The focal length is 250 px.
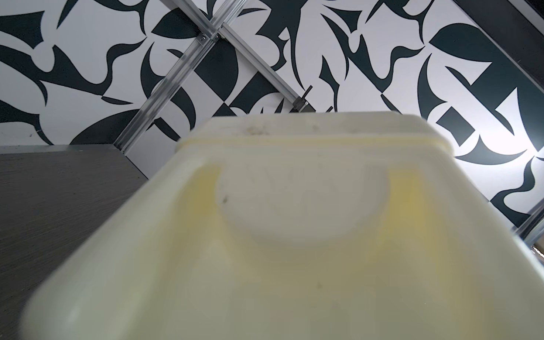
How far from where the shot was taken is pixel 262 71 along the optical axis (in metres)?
0.740

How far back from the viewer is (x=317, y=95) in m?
0.728

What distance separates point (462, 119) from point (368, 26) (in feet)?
1.218

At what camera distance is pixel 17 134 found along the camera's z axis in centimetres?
52.9

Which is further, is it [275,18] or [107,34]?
[275,18]

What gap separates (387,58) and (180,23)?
586 millimetres

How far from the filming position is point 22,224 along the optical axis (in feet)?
1.367

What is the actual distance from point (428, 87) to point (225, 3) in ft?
2.091

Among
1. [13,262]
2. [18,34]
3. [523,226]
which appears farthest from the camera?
[523,226]

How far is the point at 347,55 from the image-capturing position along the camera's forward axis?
0.705 metres

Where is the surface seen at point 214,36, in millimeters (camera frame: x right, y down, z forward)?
(-173, -385, 756)

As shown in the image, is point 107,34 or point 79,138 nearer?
point 107,34

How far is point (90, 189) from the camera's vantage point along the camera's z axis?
57.2cm

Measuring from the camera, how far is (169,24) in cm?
63.6

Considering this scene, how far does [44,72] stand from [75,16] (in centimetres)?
11.9

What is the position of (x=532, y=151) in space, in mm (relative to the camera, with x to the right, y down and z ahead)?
(743, -49, 655)

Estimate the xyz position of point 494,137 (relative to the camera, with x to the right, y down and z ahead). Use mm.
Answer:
(639, -88, 666)

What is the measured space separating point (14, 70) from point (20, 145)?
6.66 inches

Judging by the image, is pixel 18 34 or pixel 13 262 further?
pixel 18 34

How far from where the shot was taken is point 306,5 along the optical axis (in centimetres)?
70.8

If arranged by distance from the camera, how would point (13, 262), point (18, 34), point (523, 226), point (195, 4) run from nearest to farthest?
point (13, 262), point (18, 34), point (195, 4), point (523, 226)

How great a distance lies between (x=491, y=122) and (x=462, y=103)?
9.4 cm

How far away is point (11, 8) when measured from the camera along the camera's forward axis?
382 mm
